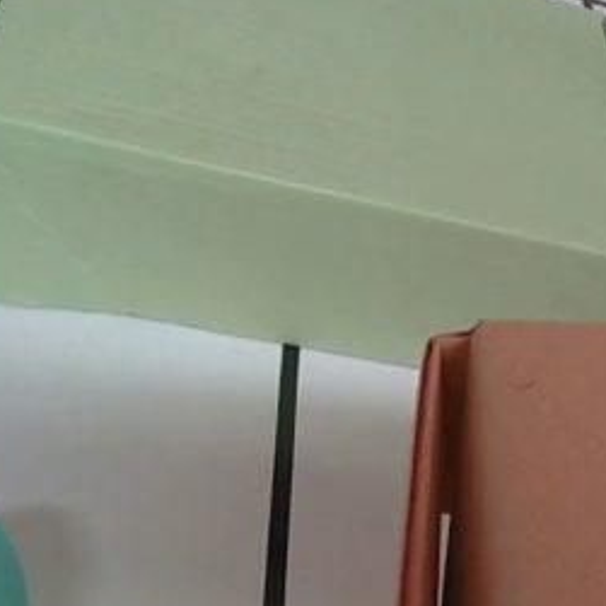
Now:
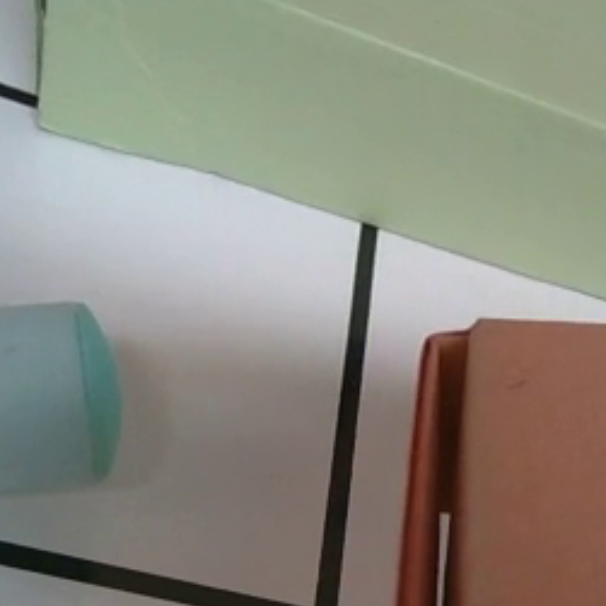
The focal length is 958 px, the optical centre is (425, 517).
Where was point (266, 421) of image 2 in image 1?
[193, 568]
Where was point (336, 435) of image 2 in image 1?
[266, 572]
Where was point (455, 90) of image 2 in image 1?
[352, 214]
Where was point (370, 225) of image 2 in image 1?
[291, 345]
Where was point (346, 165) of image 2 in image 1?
[257, 293]
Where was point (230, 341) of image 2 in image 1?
[153, 489]
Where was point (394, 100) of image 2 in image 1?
[294, 230]
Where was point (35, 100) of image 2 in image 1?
out of view
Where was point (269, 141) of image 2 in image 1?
[177, 280]
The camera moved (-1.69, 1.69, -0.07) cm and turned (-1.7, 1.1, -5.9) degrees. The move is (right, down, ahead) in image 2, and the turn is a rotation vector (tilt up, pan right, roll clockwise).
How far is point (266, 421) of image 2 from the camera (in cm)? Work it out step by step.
In image 1: (193, 568)
Lens distortion: small
Corrected for the turn = (193, 568) rotated by (1.7, -1.1, 5.9) degrees = (171, 515)
Shift in x = 171 - 266 = -95 px
Pixels from centre = 171 - 425 = -254 px
Depth = (focal length × move right - pixels from centre × move ahead) / shift = (958 × (-1.69) - (-254) × (-0.07)) / (-95) = (-1619.02 - 17.78) / (-95) = -1636.8 / (-95) = 17.2 cm
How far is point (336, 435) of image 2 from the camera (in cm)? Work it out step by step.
In image 1: (266, 572)
Lens distortion: small
Corrected for the turn = (266, 572) rotated by (1.7, -1.1, 5.9) degrees = (244, 526)
Shift in x = 244 - 336 = -92 px
Pixels from centre = 244 - 425 = -181 px
Depth = (focal length × move right - pixels from centre × move ahead) / shift = (958 × (-1.69) - (-181) × (-0.07)) / (-92) = (-1619.02 - 12.67) / (-92) = -1631.69 / (-92) = 17.7 cm
